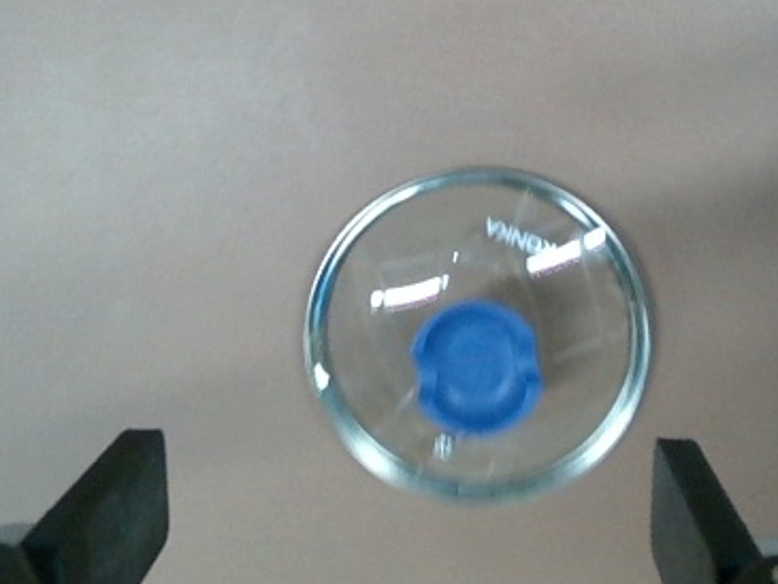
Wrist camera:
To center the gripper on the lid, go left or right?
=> right
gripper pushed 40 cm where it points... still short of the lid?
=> no
